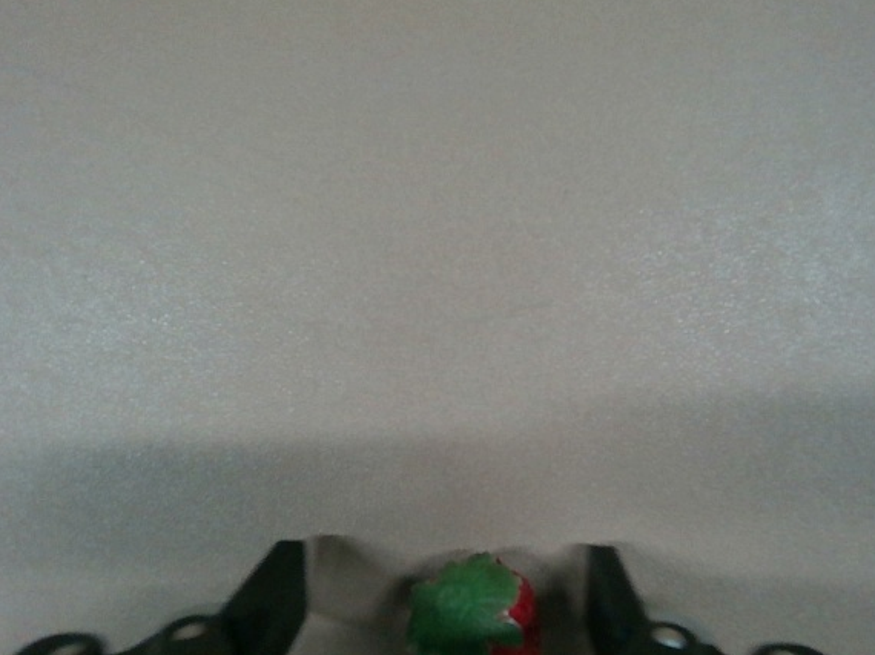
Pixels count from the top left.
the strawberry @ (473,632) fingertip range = 0.04 metres
